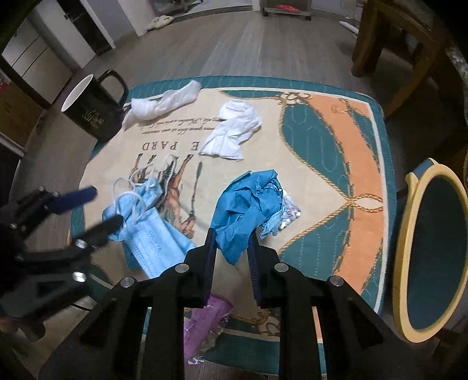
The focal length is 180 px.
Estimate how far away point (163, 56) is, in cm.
76.5
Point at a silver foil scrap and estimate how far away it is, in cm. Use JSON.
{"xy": [290, 213], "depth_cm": 18.1}
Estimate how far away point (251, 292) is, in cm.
16.4
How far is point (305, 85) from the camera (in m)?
0.229
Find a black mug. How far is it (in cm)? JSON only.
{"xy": [94, 114], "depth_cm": 21.0}
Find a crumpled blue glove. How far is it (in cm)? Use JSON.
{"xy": [249, 202], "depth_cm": 12.7}
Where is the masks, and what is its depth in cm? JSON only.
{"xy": [149, 231], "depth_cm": 17.2}
